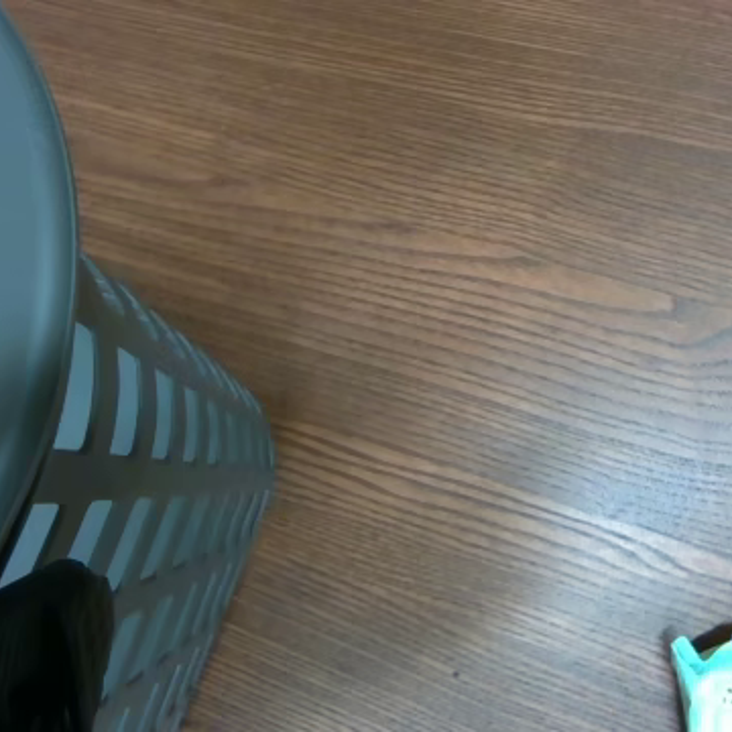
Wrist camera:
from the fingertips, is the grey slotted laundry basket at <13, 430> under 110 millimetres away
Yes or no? Yes
